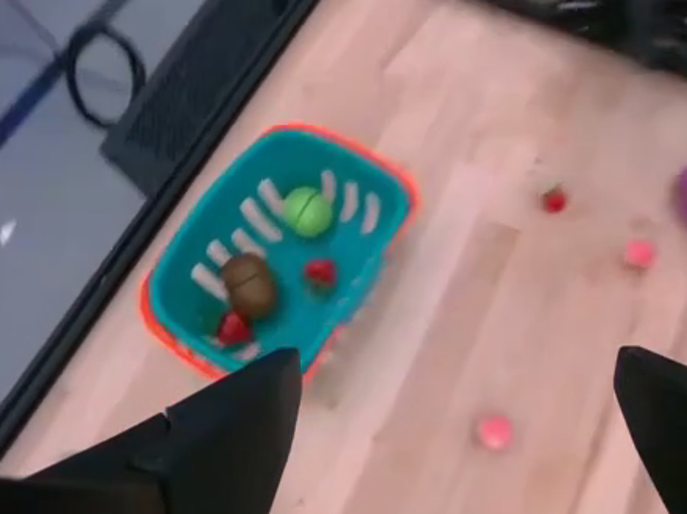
Query: If your eyes travel down the frame, which of the red toy strawberry located at (233, 335) or the green ball is the final one they meet?
Result: The red toy strawberry.
Query: Suppose a robot must pull the red toy strawberry located at (233, 335), not push it, so it ends up further off-centre in the image. Which side of the red toy strawberry located at (233, 335) should the gripper hold, left or right?
Result: Left.
Query: In pixel coordinates with the origin at the top-left and y increasing downward, which has the larger y value: the red toy strawberry located at (233, 335) or the green ball?
Result: The red toy strawberry.
Query: Would recording the width of the teal-blue orange-rimmed plastic tub located at (299, 155) in place of the width of the green ball overestimate or underestimate the true width of the green ball?
Result: Overestimate.
